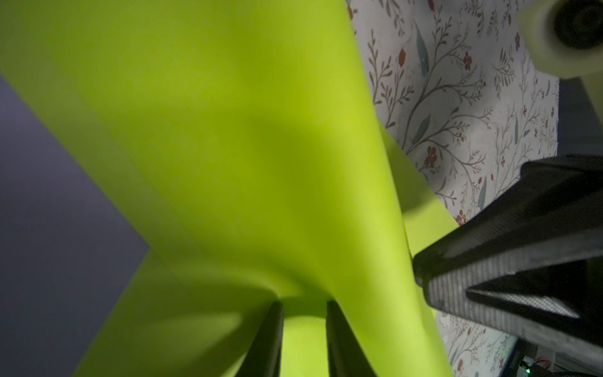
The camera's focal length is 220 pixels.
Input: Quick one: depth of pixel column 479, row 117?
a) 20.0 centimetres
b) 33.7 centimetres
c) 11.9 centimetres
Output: a
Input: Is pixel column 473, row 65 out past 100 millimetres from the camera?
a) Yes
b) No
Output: a
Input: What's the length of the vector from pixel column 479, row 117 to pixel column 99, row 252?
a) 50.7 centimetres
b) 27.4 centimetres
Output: b
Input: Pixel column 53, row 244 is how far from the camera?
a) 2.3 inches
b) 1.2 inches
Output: a
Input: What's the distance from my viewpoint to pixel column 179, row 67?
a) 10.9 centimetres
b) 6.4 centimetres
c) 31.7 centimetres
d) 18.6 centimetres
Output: b
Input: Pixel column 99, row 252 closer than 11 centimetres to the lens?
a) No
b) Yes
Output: b
